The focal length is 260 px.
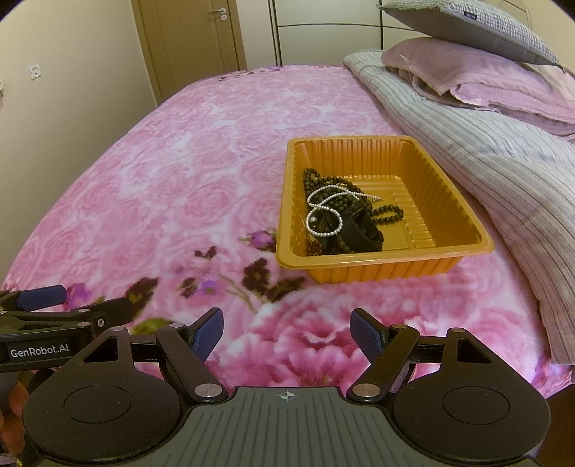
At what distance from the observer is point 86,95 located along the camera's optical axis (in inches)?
47.57

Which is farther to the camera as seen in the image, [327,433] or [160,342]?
[160,342]

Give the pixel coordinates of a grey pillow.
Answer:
[463,25]

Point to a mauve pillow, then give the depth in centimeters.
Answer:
[478, 79], 33.8 centimeters

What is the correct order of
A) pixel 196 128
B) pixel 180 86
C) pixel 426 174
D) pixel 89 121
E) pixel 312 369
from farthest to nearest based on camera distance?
pixel 180 86, pixel 89 121, pixel 196 128, pixel 426 174, pixel 312 369

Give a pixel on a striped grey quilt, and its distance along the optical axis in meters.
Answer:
(503, 165), 0.251 meters

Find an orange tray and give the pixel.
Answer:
(463, 230)

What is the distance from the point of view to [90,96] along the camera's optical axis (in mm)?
1247

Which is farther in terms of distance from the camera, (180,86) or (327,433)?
(180,86)

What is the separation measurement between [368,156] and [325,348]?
1.004 feet

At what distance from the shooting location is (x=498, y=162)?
10.21 inches

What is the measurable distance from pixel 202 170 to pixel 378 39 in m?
2.107

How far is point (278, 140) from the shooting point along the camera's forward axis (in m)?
0.541

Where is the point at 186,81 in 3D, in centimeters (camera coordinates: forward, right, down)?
(191.3, -88.3, -146.5)

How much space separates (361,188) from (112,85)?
2.116 m

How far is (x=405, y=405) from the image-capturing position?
4.9cm

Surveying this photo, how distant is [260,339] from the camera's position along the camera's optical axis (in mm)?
231

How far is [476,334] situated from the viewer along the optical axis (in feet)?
0.689

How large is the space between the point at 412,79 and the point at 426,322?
64.2 centimetres

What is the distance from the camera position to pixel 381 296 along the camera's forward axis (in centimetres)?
25.5

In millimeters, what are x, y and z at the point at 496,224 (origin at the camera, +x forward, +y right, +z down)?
(283, 285, -33)

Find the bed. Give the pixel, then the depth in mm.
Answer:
(187,172), 476 mm
